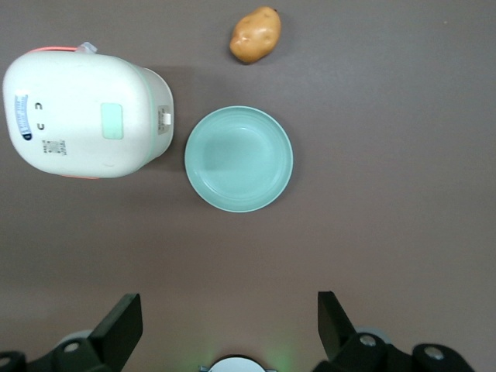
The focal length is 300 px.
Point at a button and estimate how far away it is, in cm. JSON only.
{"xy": [112, 121], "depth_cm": 37.4}
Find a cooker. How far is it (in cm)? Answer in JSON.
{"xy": [81, 116], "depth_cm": 37.3}
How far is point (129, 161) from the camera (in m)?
0.399
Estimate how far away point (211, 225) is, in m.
0.610
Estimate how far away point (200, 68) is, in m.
0.531
